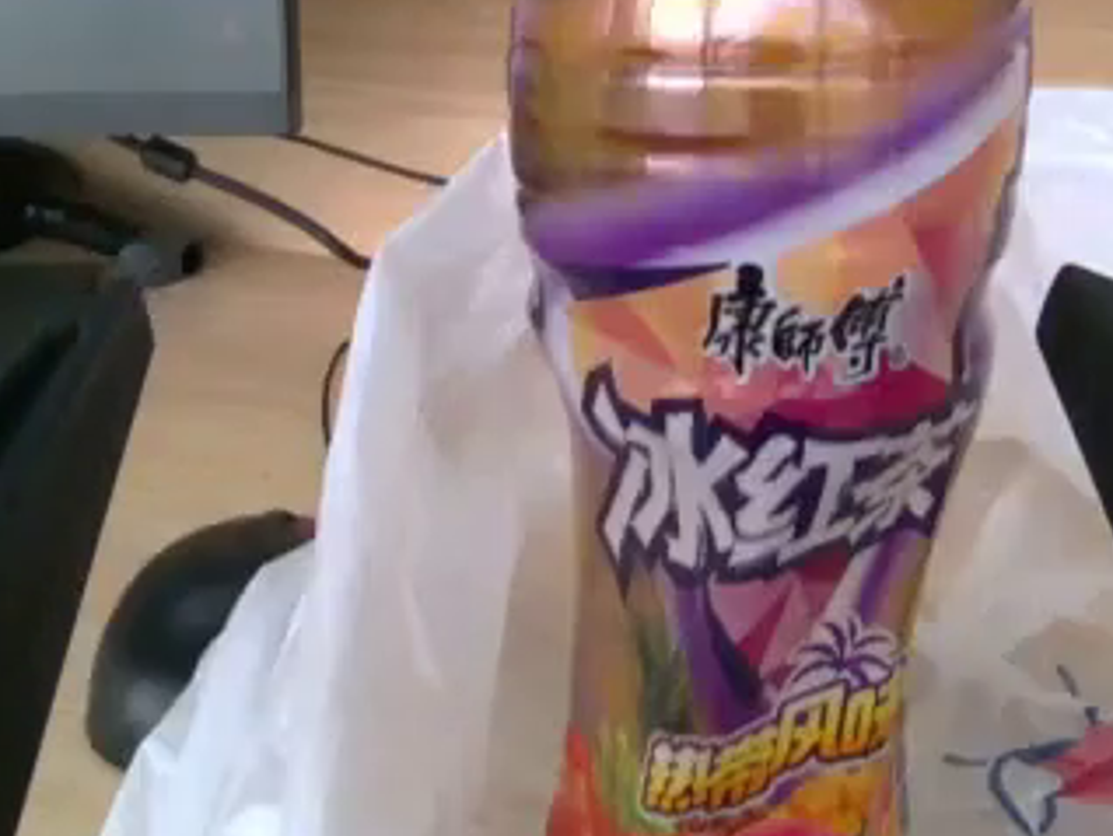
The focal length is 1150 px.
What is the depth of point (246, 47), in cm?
39.2
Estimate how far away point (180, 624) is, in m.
0.267
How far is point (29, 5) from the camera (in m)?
0.401
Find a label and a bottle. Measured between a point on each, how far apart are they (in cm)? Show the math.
Label: at (754, 309), depth ≈ 10.8 cm
Bottle: at (771, 26), depth ≈ 10.1 cm
Offset in the image plane ≈ 2.5 cm
Depth offset = 10.8 - 10.1 = 0.7 cm
Total distance = √(offset in the image plane² + depth offset²) = √(2.5² + 0.7²) = 2.6 cm
